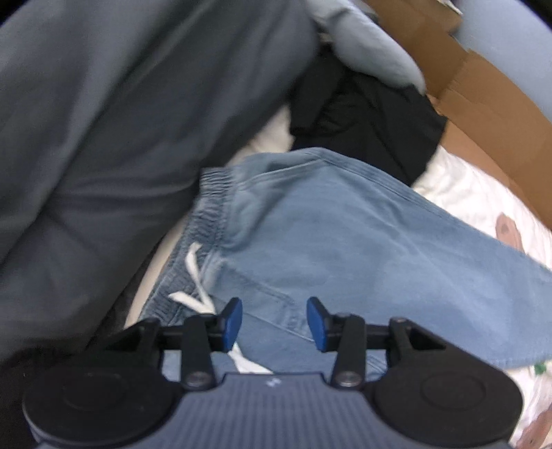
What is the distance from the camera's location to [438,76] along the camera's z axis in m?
0.449

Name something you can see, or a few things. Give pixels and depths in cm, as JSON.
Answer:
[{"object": "jeans", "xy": [345, 241], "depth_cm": 29.3}, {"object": "loose drawstring", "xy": [194, 275], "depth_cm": 27.8}]

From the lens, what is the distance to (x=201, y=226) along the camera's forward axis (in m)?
0.286

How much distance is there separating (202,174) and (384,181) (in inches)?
9.11

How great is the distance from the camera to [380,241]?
294mm

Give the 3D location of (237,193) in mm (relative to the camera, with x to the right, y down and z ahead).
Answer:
(-50, -50, 291)

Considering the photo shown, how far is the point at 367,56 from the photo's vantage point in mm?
290

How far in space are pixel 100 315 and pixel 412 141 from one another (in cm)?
51.5

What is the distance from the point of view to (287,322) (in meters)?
0.275

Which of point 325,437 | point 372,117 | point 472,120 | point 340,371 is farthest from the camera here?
point 472,120

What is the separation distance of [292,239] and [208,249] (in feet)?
0.327

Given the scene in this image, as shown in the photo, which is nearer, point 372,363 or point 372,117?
point 372,363

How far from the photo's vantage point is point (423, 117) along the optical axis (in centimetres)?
32.0

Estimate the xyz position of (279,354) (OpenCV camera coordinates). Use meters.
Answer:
(0.000, 0.139, 0.272)

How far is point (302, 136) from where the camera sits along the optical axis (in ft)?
1.194

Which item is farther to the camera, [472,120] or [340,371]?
[472,120]

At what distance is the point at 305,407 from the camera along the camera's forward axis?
4.8 centimetres

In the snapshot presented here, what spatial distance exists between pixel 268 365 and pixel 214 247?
0.515 feet
